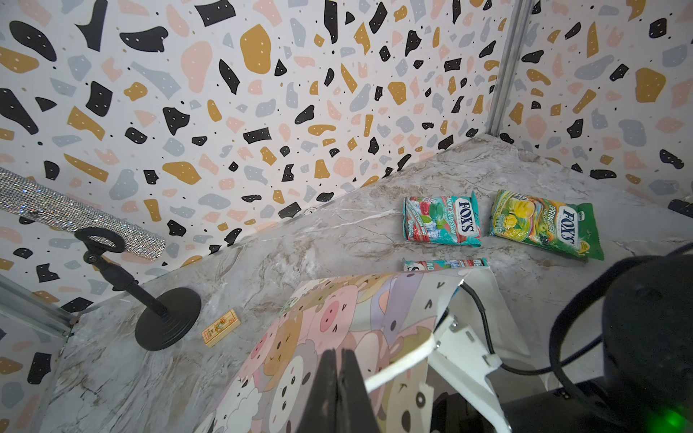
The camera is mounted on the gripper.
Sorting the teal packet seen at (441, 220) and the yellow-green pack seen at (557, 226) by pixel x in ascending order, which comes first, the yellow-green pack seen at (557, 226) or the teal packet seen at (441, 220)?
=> the teal packet
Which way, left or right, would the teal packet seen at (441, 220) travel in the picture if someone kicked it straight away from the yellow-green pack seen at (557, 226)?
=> left
